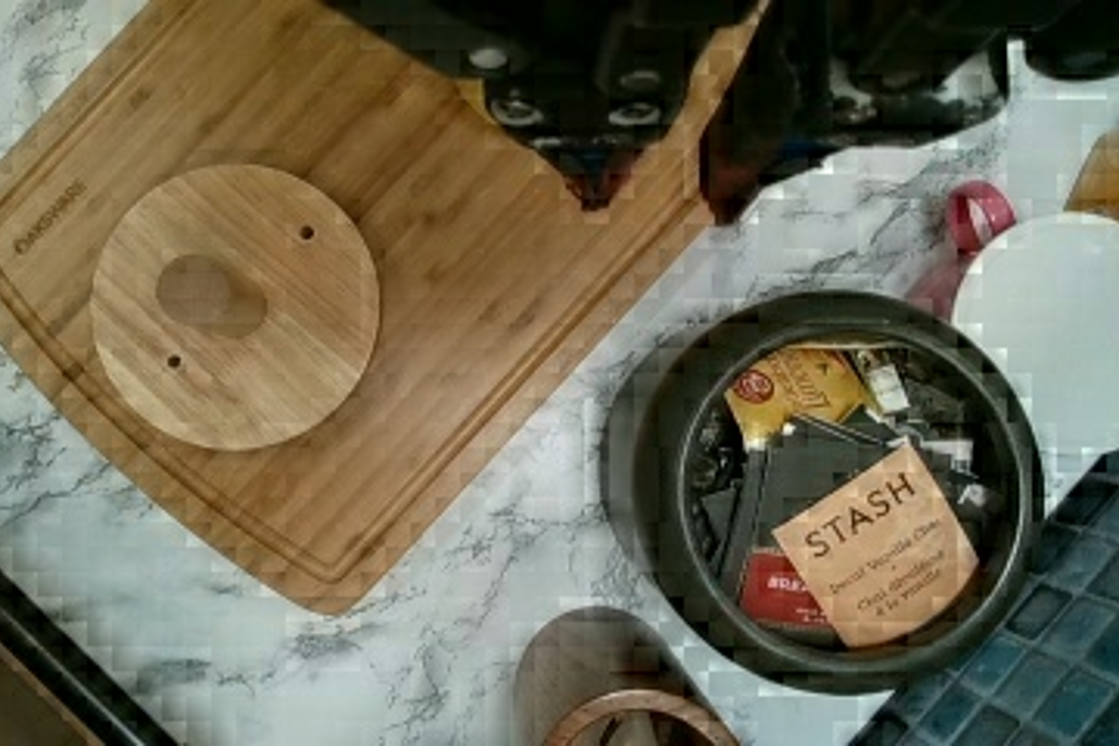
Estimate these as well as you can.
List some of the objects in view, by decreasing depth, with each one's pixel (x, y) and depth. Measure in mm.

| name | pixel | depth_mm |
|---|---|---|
| pink object | [977, 212] | 461 |
| round wooden lid | [234, 306] | 425 |
| brown cylindrical container | [601, 676] | 401 |
| black round canister | [648, 470] | 387 |

